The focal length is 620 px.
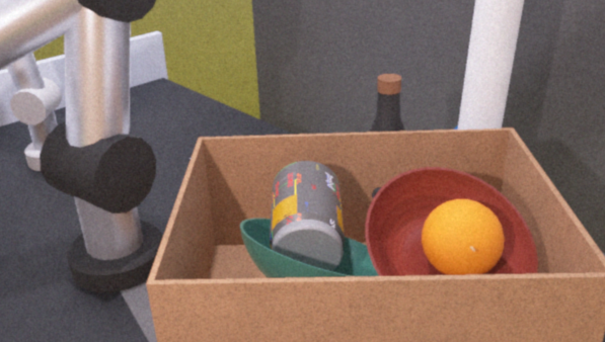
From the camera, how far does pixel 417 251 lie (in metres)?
0.66

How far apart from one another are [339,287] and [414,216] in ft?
0.58

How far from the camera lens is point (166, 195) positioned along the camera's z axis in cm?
100.8

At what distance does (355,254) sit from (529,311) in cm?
24.4

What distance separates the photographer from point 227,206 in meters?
0.84

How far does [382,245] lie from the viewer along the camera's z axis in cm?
64.6

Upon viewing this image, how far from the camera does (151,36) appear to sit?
146.1cm

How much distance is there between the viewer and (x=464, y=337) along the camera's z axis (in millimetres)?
561

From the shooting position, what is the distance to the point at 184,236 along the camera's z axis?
2.209ft

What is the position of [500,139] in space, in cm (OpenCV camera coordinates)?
(24.9, -4.0, 79.3)

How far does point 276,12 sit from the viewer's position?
5.231 feet

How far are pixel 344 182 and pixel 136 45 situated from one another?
822 mm

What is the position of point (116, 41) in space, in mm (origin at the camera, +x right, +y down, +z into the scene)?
(-214, -148, 703)
